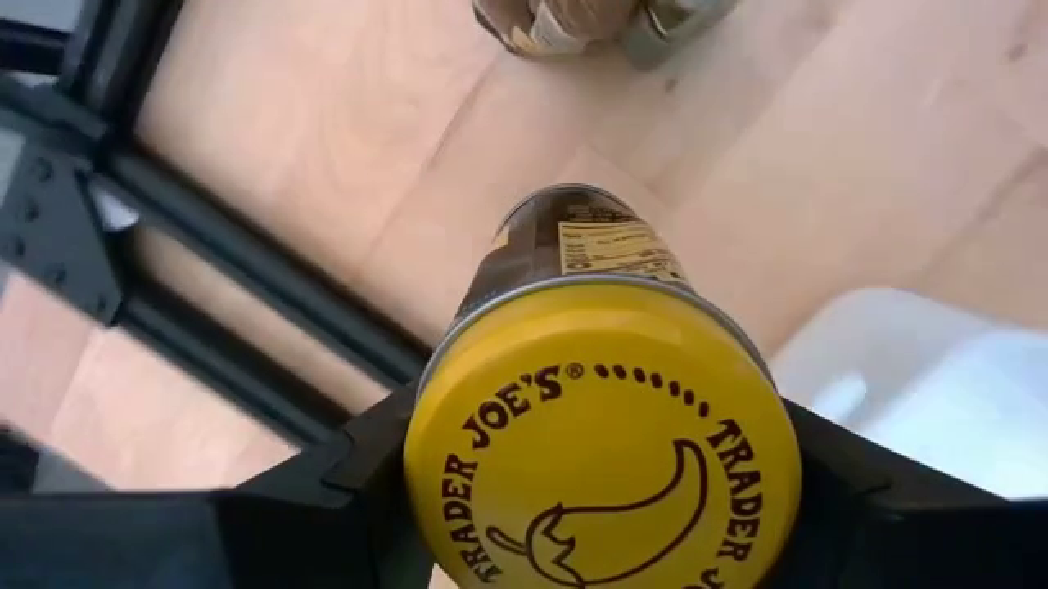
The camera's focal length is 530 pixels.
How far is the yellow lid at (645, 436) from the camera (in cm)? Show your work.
True span ≈ 4.5 cm
Endpoints: (408, 436), (793, 436)
Apparent span = 793 - 408 = 385 px
Distance = focal length · true span / apparent span = 530 · 4.5 / 385 = 6.2 cm
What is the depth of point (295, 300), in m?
0.227
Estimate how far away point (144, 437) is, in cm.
27.3
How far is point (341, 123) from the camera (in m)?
0.219
